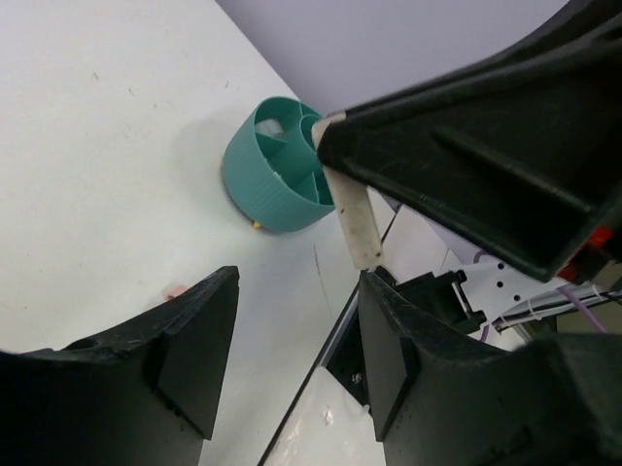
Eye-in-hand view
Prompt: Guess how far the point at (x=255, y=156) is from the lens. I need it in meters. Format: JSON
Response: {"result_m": 0.396}

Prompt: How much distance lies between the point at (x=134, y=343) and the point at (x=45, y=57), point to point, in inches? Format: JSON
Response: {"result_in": 17.4}

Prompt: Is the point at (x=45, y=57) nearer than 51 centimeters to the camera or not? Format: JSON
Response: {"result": true}

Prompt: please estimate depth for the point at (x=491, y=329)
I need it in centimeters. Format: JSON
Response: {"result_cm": 73.3}

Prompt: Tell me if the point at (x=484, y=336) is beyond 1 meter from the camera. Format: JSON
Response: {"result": false}

